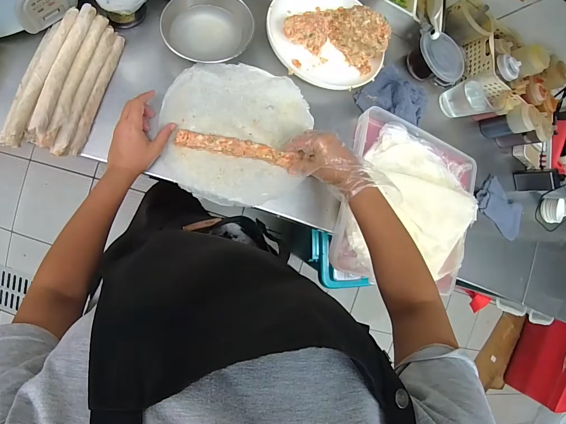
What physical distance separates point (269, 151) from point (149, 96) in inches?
8.24

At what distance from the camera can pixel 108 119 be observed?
49.9cm

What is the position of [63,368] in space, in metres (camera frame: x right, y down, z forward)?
(-0.130, 0.092, 0.160)

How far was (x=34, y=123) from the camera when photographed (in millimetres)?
388

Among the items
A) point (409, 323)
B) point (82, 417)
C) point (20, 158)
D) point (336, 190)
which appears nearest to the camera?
point (82, 417)

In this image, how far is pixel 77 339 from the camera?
178 mm

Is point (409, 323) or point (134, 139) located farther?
point (134, 139)

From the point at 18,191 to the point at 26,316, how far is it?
3.747ft

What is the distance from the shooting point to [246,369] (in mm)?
208

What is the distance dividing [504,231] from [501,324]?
5.282ft

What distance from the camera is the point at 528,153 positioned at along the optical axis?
73.0 cm

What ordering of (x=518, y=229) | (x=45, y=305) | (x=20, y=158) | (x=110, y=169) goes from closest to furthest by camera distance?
1. (x=45, y=305)
2. (x=110, y=169)
3. (x=518, y=229)
4. (x=20, y=158)

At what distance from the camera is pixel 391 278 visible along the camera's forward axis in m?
0.41

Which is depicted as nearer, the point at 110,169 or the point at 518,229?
the point at 110,169

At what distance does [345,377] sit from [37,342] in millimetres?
245

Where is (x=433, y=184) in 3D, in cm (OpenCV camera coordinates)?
(29.3, -5.8, 62.8)

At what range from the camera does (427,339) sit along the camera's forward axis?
350 mm

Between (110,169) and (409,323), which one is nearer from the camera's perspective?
(409,323)

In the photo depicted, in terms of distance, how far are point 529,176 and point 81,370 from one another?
3.364ft

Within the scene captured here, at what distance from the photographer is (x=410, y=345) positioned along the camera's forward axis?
1.165ft

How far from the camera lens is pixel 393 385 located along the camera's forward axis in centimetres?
22.1

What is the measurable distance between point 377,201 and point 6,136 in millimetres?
560

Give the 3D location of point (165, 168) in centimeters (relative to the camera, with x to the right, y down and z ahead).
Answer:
(-18.5, -7.2, 52.4)
